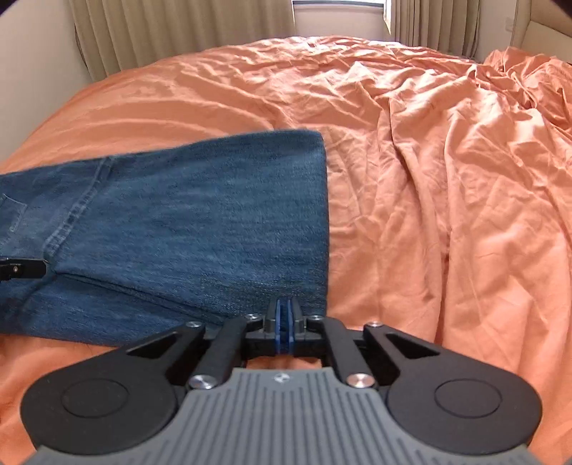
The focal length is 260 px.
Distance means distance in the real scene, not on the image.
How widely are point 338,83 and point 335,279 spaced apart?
0.383 metres

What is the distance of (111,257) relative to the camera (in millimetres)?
200

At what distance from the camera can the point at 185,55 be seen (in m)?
0.785

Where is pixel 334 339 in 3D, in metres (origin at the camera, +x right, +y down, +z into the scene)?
(0.016, 0.031, 0.078)

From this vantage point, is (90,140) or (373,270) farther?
(90,140)

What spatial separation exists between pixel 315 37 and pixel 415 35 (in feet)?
2.898

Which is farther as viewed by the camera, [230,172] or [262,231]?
[230,172]

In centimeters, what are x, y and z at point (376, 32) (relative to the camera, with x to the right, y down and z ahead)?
(57.5, -128.6, 120.5)

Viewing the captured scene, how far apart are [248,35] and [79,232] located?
4.897ft

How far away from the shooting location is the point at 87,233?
0.223 metres

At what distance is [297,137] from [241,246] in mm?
153

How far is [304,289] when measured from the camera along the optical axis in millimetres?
171

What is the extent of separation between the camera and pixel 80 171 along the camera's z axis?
0.306 metres

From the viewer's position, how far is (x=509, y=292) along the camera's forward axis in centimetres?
14.7

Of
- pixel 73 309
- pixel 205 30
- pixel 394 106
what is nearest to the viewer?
pixel 73 309

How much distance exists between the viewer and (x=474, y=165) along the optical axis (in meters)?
0.255

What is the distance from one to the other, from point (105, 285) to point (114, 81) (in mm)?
958

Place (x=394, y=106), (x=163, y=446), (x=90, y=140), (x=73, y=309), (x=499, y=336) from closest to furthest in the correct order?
(x=163, y=446), (x=499, y=336), (x=73, y=309), (x=394, y=106), (x=90, y=140)

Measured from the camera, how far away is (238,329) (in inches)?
3.38

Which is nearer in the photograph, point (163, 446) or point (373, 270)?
point (163, 446)

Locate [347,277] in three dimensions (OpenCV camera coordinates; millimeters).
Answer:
(45, 26, 182)

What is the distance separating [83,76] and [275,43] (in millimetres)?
1495

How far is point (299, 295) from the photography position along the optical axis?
168 millimetres
